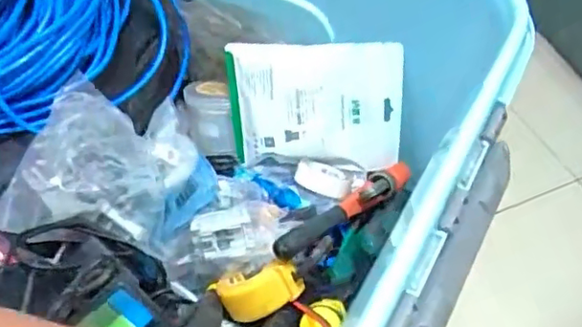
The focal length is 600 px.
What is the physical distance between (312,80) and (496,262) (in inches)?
20.08

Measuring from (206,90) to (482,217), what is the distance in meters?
0.34

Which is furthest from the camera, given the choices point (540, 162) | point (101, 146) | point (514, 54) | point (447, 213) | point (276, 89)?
point (540, 162)

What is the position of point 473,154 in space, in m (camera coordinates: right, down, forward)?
(0.109, -0.005, 0.359)

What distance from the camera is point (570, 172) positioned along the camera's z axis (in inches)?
31.58

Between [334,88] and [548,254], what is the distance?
0.50 meters

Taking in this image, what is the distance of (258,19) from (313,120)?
110 mm

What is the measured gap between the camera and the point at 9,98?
0.49 m

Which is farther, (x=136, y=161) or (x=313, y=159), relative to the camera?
(x=313, y=159)

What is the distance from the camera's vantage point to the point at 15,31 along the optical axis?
497 mm

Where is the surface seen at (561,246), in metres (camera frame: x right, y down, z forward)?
(0.386, 0.118, 0.858)

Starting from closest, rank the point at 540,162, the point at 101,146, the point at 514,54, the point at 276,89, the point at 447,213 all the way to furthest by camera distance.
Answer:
the point at 447,213
the point at 514,54
the point at 101,146
the point at 276,89
the point at 540,162

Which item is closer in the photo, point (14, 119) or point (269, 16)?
point (14, 119)

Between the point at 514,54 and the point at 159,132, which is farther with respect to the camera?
the point at 159,132

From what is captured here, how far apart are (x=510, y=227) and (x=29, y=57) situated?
0.70 meters

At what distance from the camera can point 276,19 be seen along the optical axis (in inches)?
22.36

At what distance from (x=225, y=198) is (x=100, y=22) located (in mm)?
190

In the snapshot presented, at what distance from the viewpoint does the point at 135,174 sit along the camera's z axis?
47.7cm

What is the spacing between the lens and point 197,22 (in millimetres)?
610

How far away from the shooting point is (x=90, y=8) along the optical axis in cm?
52.0

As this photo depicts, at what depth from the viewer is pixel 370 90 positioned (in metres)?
0.56

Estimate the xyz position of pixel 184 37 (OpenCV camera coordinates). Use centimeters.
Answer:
(-11.2, -13.2, 63.0)

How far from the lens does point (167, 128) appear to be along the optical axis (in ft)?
1.88
